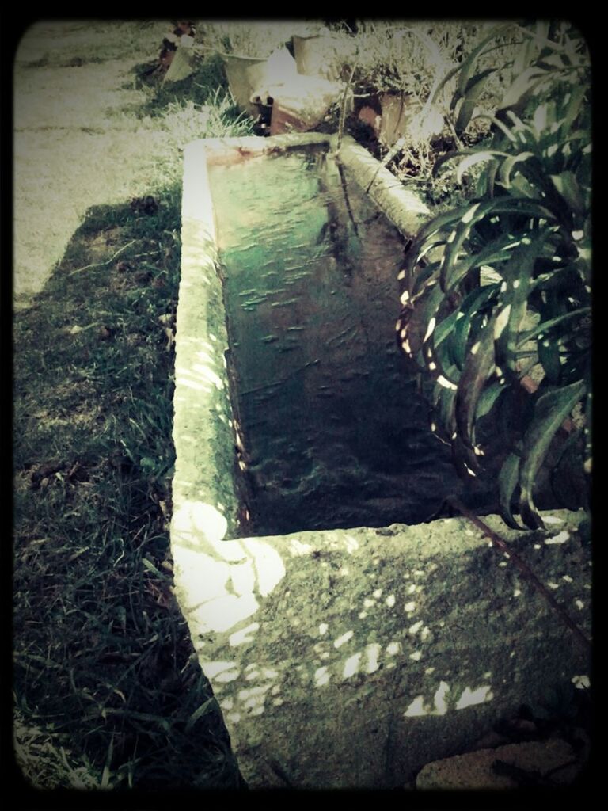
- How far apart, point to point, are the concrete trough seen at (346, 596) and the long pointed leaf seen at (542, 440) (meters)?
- ~0.43 metres
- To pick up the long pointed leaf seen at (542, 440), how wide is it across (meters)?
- ~0.04 metres
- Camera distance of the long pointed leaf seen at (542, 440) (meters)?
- ~1.38 metres
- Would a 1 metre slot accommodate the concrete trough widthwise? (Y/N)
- Y
